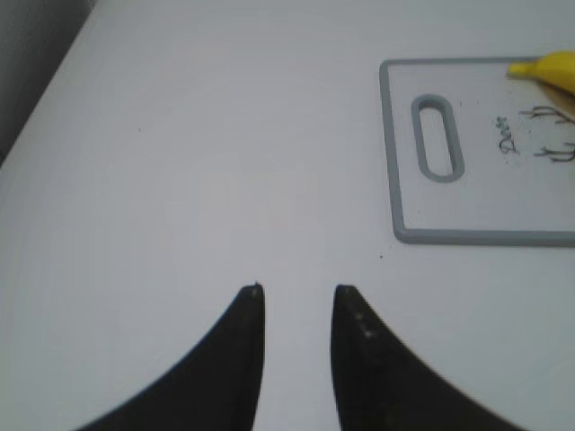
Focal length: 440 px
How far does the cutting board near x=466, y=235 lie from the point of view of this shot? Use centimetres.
Seen from the camera, the cutting board near x=466, y=235 lies at a depth of 37.0 cm.
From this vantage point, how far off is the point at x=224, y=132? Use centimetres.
The distance between the lens and the point at x=224, y=132 is 46.6 cm.
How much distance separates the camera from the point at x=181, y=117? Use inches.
The estimated depth of the point at x=181, y=117 from the camera is 19.0 in.
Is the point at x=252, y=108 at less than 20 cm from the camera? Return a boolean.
false
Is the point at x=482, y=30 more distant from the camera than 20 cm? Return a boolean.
true
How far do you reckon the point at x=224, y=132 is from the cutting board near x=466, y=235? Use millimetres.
The actual distance between the point at x=224, y=132 and the cutting board near x=466, y=235 is close to 258 mm.
